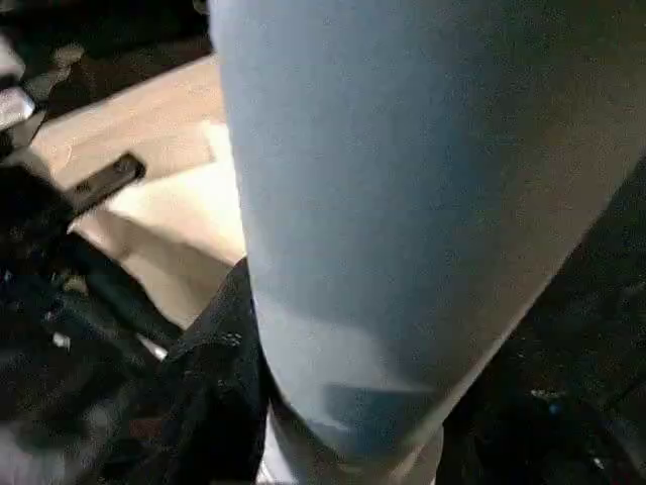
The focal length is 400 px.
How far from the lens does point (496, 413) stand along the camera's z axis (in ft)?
0.228
